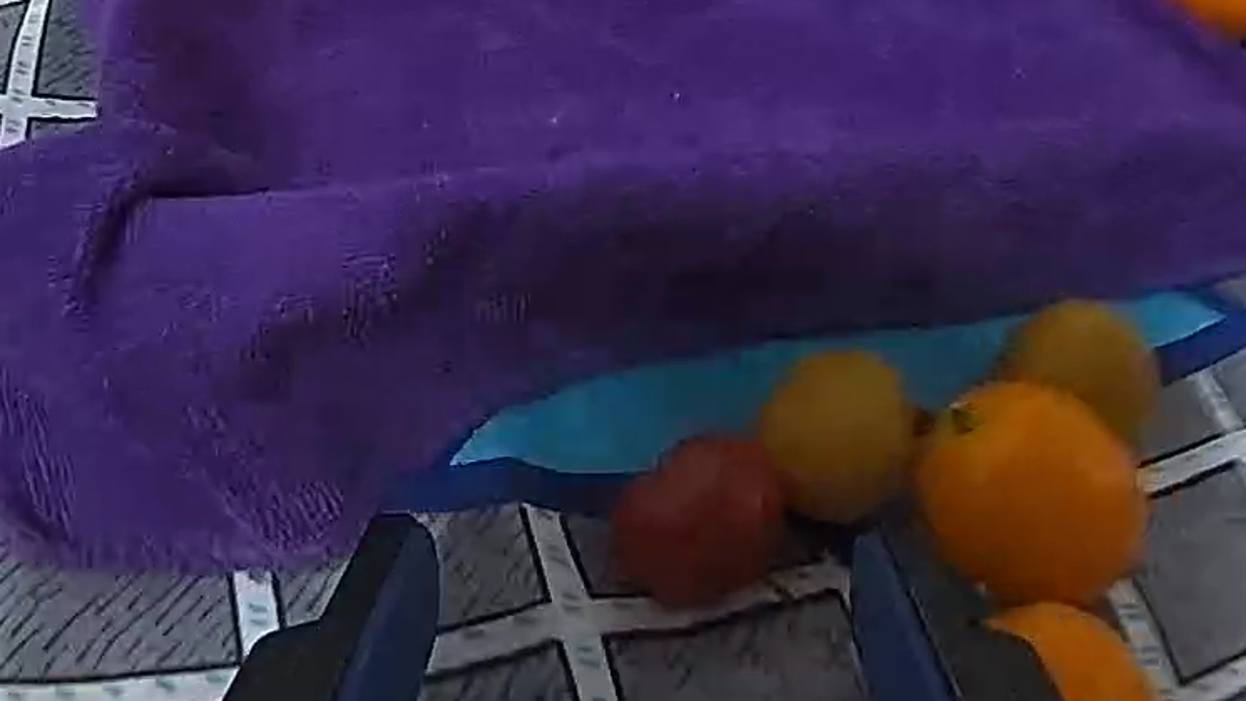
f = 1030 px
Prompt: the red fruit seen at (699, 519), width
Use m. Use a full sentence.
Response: For the red fruit seen at (699, 519), the width is 0.024 meters.

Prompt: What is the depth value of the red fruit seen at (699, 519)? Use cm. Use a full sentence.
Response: From the lens, the red fruit seen at (699, 519) is about 12.9 centimeters away.

